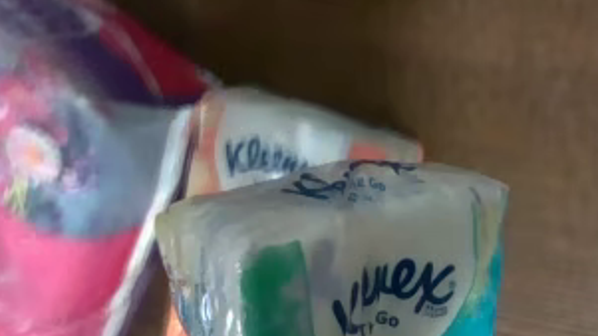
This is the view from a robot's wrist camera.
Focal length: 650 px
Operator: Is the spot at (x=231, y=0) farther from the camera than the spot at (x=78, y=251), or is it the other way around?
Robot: The spot at (x=231, y=0)
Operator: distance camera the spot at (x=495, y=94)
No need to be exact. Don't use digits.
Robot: One hundred fifty-seven millimetres
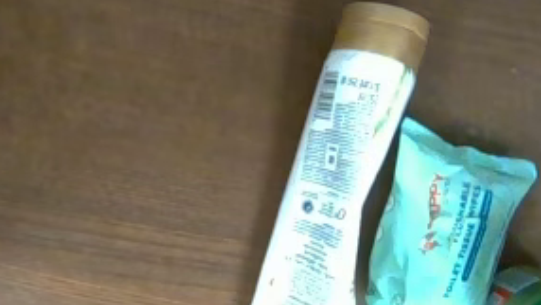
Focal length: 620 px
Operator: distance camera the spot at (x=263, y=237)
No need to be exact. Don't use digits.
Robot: Three hundred fifty-seven millimetres
